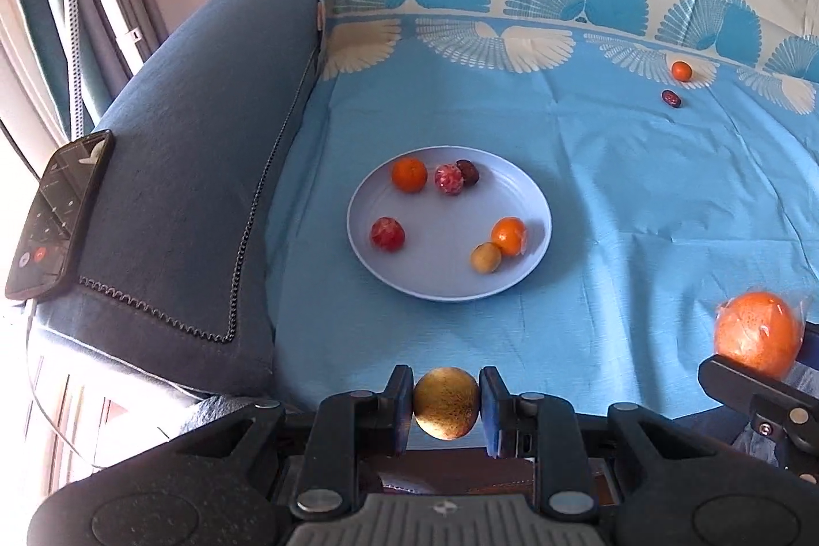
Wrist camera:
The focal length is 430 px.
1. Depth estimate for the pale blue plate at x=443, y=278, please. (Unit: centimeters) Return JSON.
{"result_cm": 39.5}
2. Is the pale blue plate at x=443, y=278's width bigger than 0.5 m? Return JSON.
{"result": false}
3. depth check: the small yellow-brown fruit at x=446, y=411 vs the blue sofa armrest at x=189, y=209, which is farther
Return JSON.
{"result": "blue sofa armrest"}
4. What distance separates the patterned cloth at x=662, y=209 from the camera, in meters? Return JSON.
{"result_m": 0.451}
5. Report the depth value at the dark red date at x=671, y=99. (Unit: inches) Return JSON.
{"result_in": 22.0}
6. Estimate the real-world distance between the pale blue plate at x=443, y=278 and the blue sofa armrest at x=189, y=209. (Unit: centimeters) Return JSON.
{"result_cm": 23.1}
